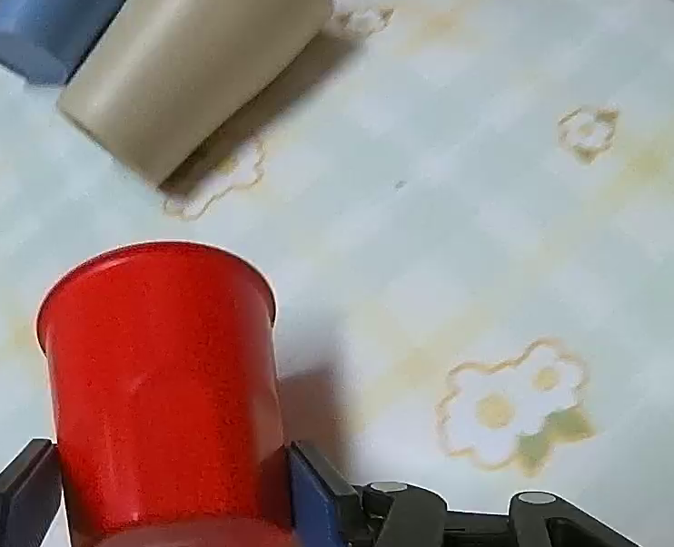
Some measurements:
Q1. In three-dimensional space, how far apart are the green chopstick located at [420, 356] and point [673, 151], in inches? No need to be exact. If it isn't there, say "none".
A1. none

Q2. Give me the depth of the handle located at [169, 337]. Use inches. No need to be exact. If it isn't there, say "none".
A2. none

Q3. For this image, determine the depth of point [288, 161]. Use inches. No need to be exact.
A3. 10 inches.

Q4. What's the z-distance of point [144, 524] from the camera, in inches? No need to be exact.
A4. 4 inches.

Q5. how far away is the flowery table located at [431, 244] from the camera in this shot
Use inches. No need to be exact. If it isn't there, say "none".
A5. 9 inches.

